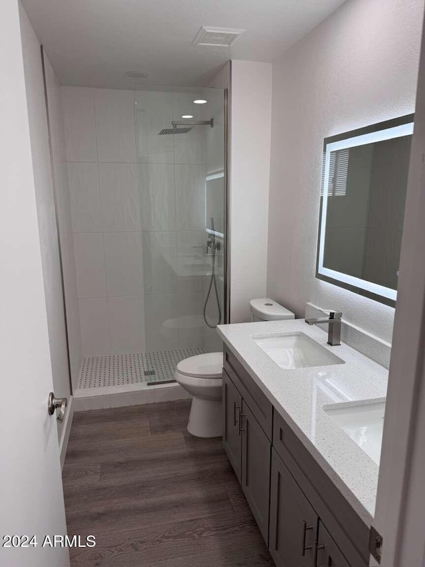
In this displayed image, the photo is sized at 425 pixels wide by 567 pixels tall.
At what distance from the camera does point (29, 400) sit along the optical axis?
1.13 m

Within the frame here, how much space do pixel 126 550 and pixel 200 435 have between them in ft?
3.22

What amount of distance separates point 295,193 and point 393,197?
96 centimetres

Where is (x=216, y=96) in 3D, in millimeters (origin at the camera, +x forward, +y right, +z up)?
(3014, 33, 1411)

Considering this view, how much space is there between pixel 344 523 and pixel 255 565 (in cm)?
98

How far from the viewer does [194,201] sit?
323 cm

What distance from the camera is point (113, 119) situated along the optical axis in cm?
364

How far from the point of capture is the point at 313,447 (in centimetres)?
125

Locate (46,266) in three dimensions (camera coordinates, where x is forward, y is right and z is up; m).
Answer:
(2.42, -1.01, 0.10)

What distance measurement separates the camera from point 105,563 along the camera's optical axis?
1.87 m

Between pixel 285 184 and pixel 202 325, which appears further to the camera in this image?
pixel 202 325

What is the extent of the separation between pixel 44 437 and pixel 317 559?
38.0 inches

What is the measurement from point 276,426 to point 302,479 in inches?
10.3

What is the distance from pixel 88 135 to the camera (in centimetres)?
361

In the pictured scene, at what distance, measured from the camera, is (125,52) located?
8.71 feet

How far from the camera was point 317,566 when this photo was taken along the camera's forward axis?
1298 mm

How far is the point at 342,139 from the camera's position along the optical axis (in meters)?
2.09

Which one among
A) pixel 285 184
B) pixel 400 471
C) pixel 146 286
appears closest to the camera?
pixel 400 471

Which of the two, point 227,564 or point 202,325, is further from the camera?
point 202,325

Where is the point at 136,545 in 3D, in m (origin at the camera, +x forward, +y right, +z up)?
(1.97, -0.38, -1.29)

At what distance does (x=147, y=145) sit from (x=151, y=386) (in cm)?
195

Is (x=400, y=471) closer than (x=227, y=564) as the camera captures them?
Yes

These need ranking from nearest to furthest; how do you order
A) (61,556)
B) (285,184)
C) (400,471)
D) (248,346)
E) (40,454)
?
(400,471)
(40,454)
(61,556)
(248,346)
(285,184)
